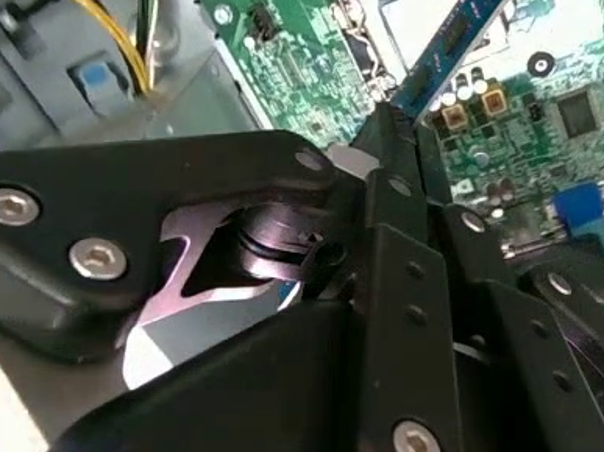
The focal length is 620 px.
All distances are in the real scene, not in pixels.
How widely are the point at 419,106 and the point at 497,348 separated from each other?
0.09 meters

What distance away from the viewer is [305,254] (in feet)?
0.39

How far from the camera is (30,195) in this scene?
0.08 m

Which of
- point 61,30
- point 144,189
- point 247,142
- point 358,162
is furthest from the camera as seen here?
point 61,30

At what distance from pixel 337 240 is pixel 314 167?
0.01m

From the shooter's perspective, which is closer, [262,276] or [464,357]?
[464,357]

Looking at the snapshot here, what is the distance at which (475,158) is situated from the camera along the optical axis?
0.28 metres

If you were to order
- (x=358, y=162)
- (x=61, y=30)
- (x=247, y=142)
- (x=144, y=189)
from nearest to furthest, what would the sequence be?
(x=144, y=189) → (x=247, y=142) → (x=358, y=162) → (x=61, y=30)

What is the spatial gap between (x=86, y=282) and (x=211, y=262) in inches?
1.61

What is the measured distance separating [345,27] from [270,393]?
216 millimetres

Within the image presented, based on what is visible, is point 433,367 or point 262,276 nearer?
point 433,367

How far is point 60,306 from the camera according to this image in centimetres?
7.2

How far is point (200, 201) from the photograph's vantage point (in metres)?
0.10

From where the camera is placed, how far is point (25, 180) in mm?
83

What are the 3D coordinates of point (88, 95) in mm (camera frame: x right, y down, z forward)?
(-106, -65, 312)

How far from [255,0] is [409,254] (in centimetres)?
19.7

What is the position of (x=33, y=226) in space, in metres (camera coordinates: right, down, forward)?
(-0.032, 0.000, 0.077)

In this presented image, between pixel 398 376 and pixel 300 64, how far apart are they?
223 mm

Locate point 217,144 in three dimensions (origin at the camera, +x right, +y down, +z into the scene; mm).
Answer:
(-14, -14, 108)

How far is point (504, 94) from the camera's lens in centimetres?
26.9

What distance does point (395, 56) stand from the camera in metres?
0.26

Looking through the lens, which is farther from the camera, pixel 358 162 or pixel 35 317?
pixel 358 162

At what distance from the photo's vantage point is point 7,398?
73mm
